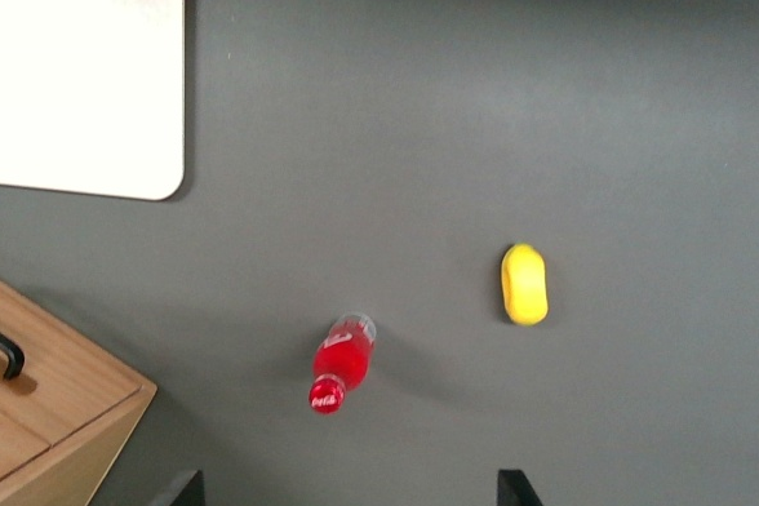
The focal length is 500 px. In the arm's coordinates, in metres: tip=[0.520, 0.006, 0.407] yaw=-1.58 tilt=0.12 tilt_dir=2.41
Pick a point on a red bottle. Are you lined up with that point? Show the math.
Red bottle: pixel (342, 356)
Spot straight below the gripper: (397, 277)
Error right in the image ≈ -0.046 m
Error up in the image ≈ -0.053 m
Image right, in the arm's axes = (cos(yaw), sin(yaw)) = (cos(-1.58), sin(-1.58)) = (-0.009, -1.000)
Image up, in the arm's axes = (-sin(yaw), cos(yaw)) = (1.000, -0.009)
Move = error right × image right + error up × image up = -0.046 × (-0.009, -1.000) + (-0.053) × (1.000, -0.009) = (-0.053, 0.046) m
Target = tip + move = (0.520, 0.006) + (-0.053, 0.046) = (0.467, 0.052) m
Length of the move = √((-0.053)² + 0.046²) = 0.070 m
Lined up (within 0.02 m)? 0.070 ≥ 0.02, so no
